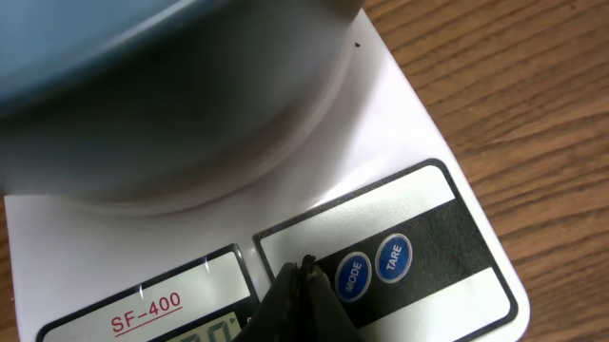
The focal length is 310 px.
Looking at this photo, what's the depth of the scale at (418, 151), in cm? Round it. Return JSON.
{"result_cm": 11}

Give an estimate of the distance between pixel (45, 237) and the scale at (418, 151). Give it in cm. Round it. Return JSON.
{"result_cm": 13}

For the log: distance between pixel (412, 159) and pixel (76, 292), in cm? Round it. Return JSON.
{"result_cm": 12}

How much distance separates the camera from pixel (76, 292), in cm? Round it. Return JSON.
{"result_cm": 10}

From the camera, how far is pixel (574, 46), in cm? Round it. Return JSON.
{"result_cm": 14}

